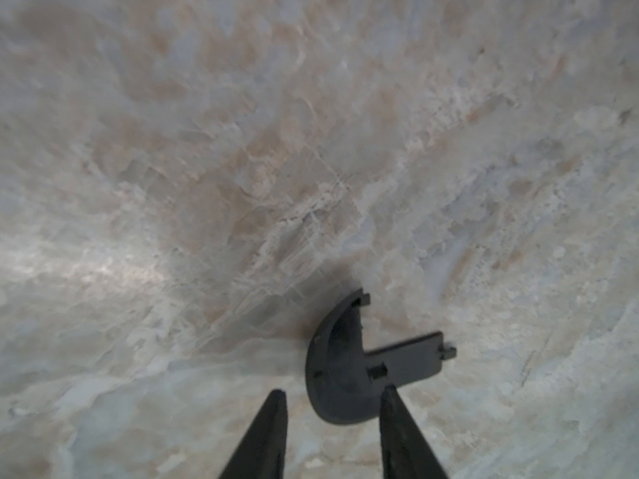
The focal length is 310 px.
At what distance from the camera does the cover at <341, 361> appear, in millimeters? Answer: approximately 112 millimeters
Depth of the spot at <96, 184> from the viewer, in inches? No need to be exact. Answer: approximately 3 inches
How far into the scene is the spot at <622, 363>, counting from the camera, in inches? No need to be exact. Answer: approximately 7 inches
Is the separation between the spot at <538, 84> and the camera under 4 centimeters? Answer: no
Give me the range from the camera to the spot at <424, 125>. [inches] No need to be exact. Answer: approximately 4 inches
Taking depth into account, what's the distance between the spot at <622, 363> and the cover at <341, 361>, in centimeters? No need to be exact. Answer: approximately 17 centimeters
